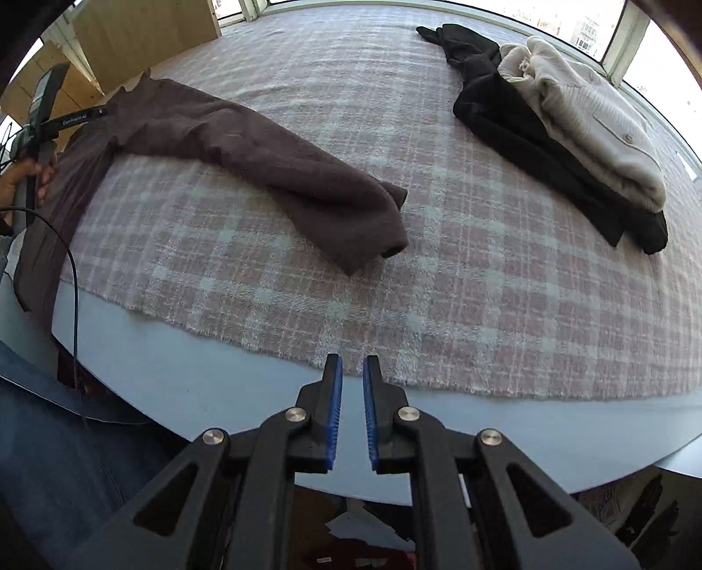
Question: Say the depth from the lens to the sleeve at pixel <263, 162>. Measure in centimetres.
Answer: 17.3 centimetres

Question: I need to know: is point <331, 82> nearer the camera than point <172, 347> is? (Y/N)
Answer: N

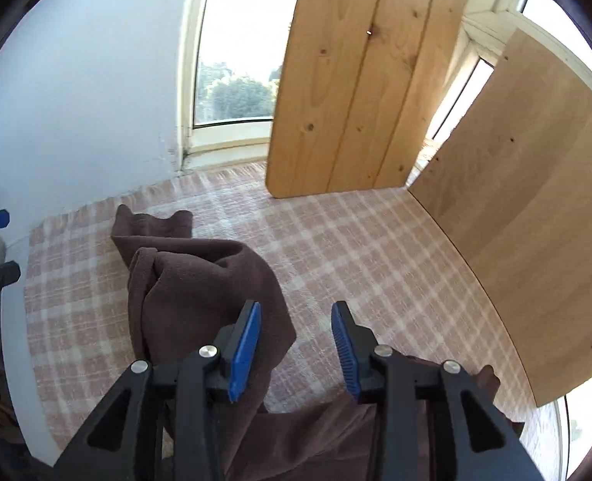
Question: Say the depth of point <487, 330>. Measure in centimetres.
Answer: 27.8 centimetres

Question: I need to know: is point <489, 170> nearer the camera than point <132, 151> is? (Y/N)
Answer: N

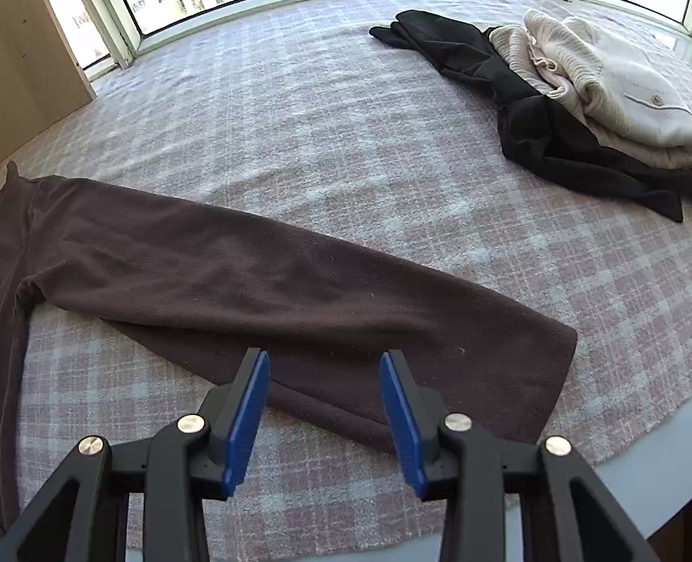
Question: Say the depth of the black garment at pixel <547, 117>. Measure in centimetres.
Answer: 20.7 centimetres

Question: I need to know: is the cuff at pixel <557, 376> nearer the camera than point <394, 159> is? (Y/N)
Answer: Y

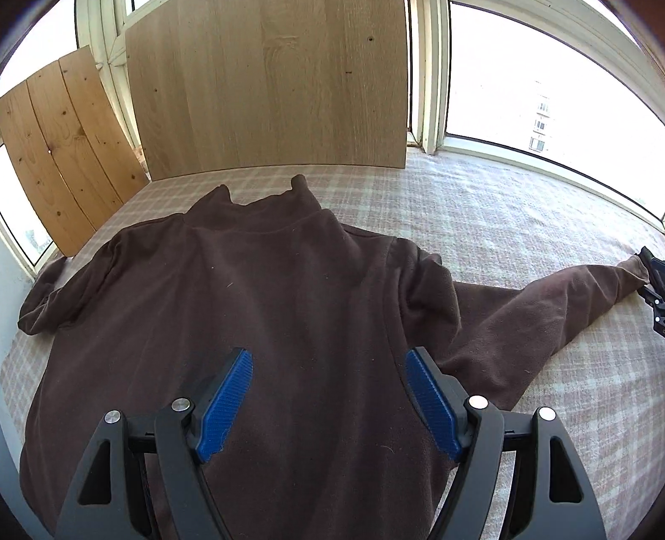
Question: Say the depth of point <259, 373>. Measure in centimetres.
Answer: 16.6 centimetres

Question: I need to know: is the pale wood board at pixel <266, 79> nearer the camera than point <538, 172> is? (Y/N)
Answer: Y

